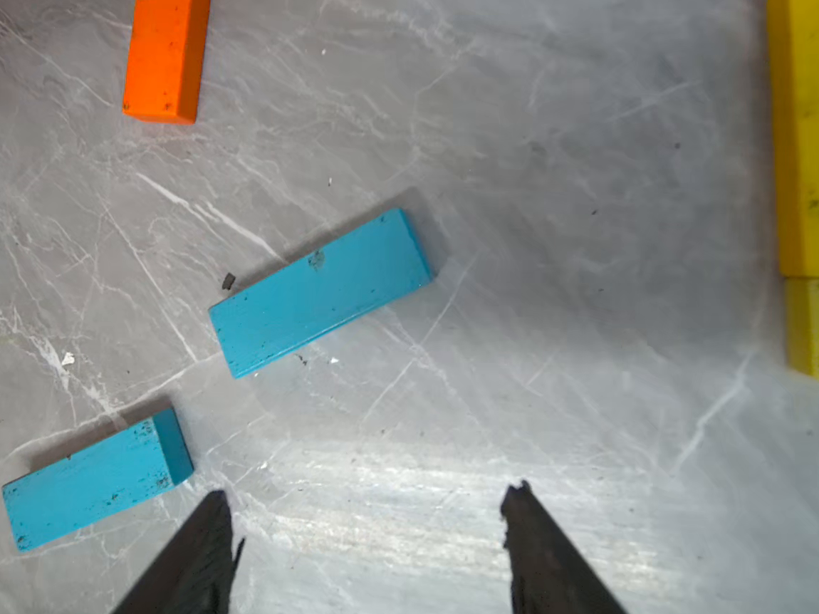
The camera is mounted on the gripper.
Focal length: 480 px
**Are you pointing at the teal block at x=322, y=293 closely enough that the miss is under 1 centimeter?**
No.

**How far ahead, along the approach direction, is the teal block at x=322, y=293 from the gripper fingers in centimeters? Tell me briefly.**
9.6 centimeters along the approach axis.

